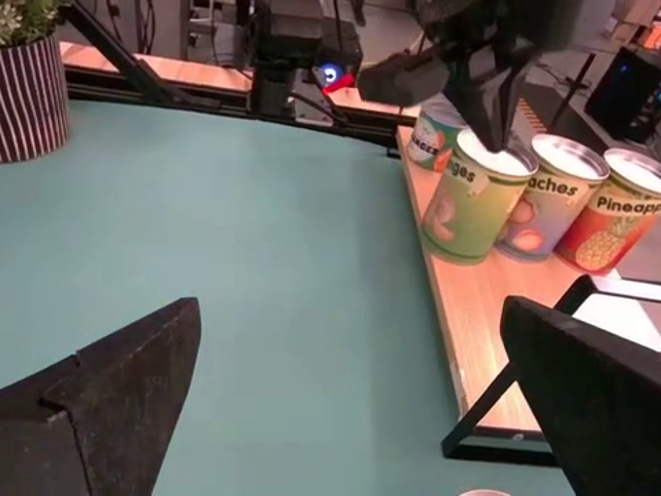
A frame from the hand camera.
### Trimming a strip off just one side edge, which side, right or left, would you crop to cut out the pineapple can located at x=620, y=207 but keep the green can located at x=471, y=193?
Right

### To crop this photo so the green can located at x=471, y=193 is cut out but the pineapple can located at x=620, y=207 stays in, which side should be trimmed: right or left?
Left

